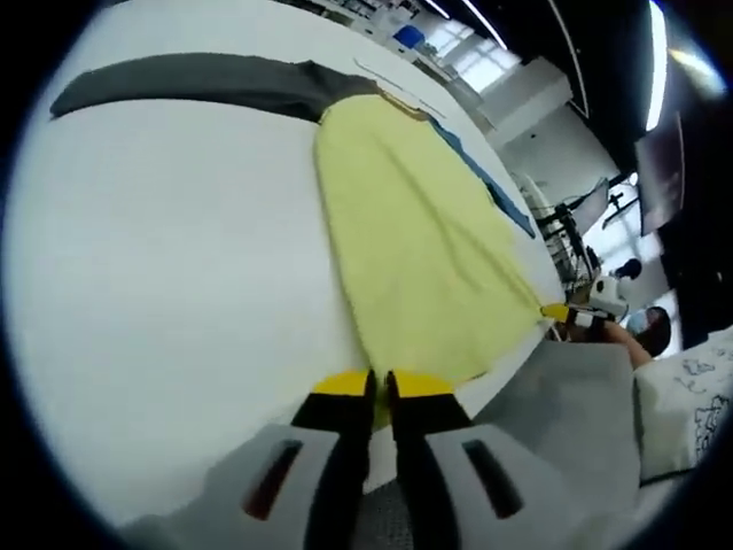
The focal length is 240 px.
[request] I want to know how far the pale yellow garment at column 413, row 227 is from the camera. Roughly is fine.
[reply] 21 cm
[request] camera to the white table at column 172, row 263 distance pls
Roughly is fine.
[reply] 9 cm
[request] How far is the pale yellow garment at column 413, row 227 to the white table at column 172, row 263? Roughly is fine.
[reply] 18 cm
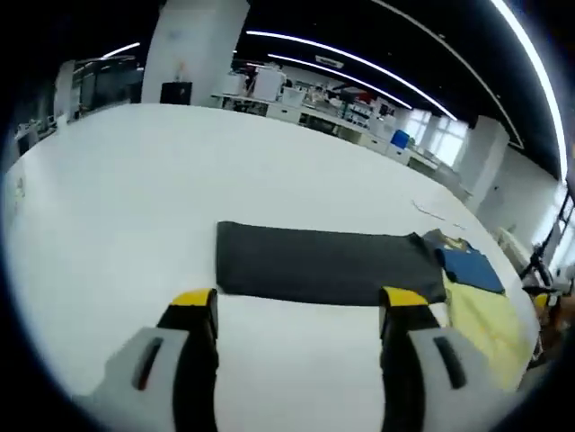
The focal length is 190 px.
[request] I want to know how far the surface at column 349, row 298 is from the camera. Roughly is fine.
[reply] 17 cm
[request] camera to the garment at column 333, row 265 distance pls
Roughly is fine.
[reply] 21 cm
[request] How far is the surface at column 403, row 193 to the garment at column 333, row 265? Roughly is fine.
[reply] 44 cm
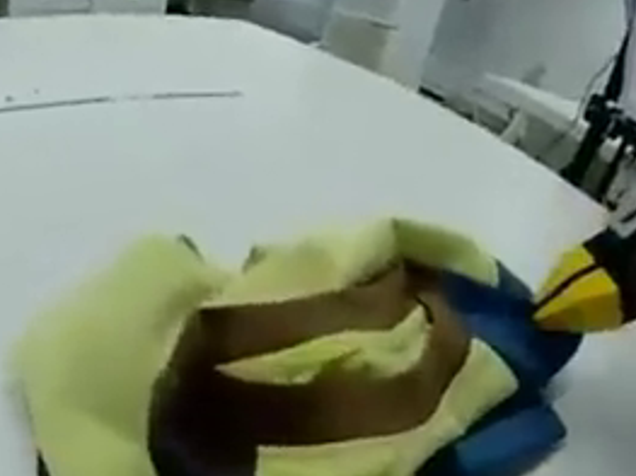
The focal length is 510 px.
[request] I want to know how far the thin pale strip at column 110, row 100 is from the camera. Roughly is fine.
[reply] 48 cm
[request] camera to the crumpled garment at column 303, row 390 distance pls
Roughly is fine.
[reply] 15 cm
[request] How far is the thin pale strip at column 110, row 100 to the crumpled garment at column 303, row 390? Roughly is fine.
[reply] 43 cm
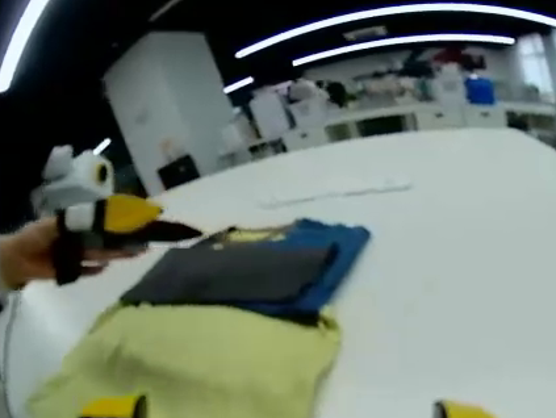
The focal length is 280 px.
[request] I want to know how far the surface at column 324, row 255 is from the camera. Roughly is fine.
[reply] 28 cm
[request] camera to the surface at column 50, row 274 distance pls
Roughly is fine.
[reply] 21 cm
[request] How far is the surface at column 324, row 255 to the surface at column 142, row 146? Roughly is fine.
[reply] 320 cm
